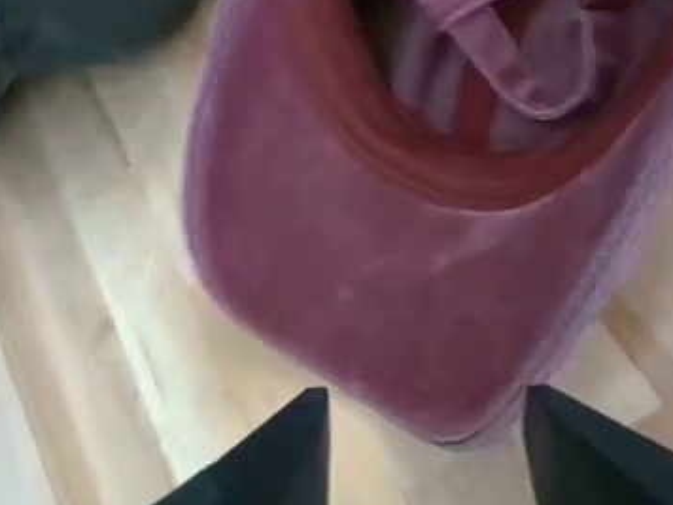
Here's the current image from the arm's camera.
### For a straight-on approach to the hat located at 452,120, what lateral and vertical repositioning does the gripper need first?
(1) 1.4 cm to the right / 4.5 cm down
(2) 1.4 cm to the right / 4.5 cm up
(2) 1.4 cm to the right / 4.5 cm up

### Determine if the end effector, advanced 6 cm along its pointing direction, would still be short of the hat located at 452,120.
(1) No
(2) Yes
(2) Yes

